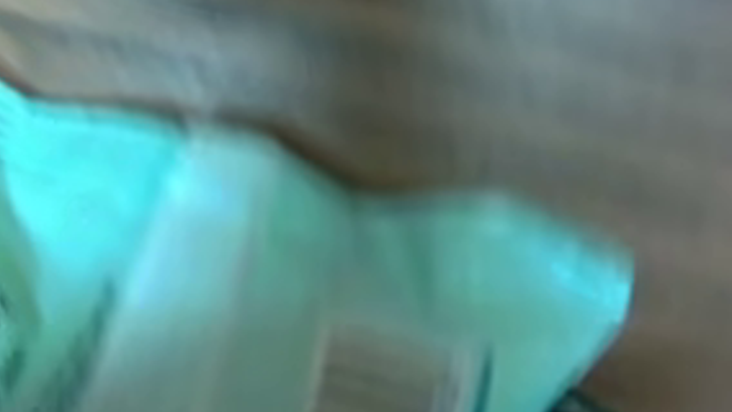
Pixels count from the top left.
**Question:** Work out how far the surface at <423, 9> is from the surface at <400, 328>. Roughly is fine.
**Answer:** approx 4 cm

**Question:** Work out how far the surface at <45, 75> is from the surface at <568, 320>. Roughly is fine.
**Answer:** approx 7 cm

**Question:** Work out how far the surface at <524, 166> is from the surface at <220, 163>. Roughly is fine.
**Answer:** approx 4 cm

